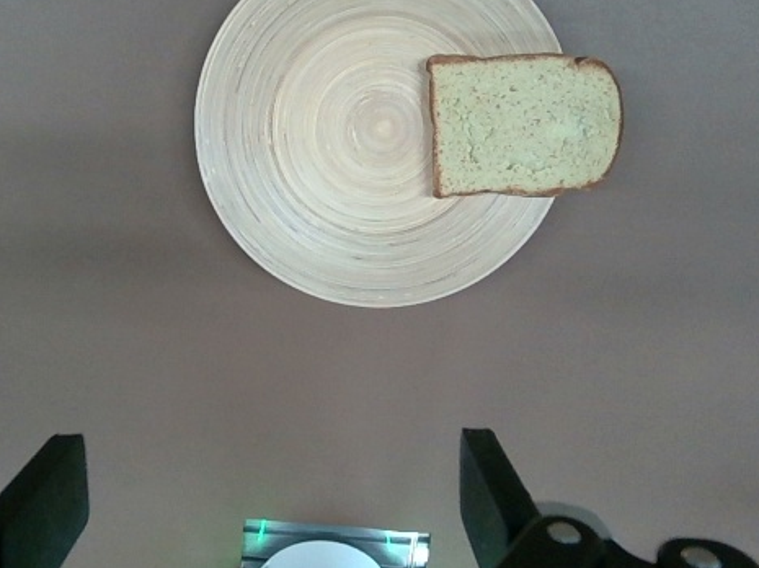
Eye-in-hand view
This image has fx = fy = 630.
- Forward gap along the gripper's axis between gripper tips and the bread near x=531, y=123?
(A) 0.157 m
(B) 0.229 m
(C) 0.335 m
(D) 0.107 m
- (C)
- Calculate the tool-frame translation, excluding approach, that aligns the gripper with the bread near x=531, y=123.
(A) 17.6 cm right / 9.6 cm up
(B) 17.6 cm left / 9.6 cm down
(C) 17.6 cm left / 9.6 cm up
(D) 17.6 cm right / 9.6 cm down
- (A)
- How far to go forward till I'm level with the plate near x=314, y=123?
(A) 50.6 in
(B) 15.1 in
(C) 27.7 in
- (B)
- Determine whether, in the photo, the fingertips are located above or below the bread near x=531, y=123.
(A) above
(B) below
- (B)
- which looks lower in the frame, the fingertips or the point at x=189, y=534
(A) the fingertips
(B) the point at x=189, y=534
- (B)
